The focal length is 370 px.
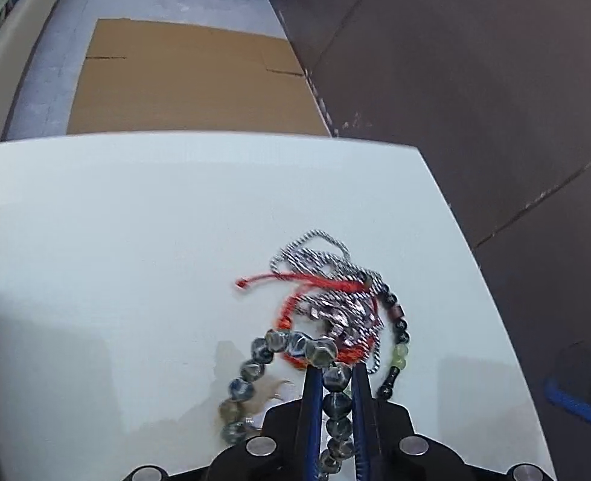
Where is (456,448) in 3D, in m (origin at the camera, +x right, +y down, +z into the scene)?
(0.090, 0.117, 0.171)

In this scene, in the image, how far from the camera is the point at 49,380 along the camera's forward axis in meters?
0.118

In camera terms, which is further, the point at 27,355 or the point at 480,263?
the point at 480,263

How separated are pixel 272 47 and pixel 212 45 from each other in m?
0.222

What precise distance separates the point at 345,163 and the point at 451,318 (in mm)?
127

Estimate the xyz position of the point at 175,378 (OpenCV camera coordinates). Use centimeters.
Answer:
(-5.1, 5.6, 14.2)

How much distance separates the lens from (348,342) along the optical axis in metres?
0.175

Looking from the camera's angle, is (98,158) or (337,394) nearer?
(337,394)

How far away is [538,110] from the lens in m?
0.503

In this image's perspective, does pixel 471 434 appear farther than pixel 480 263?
No

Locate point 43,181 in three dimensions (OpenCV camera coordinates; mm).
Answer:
(-131, -34, 158)

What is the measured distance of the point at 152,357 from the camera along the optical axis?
14.3 centimetres

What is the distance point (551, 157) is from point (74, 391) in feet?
2.154

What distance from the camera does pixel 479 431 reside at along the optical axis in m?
0.182

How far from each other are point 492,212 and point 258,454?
64.9cm

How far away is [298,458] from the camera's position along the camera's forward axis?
0.239 ft

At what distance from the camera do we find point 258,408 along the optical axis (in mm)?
149

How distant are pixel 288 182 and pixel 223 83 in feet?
2.864

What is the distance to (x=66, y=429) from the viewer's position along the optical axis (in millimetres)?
112

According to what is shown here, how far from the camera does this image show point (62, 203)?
0.158 m

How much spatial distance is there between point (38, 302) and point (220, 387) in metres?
0.090

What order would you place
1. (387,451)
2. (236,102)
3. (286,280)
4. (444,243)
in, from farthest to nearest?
1. (236,102)
2. (444,243)
3. (286,280)
4. (387,451)

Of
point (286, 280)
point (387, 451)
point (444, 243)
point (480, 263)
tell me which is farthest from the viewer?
point (480, 263)
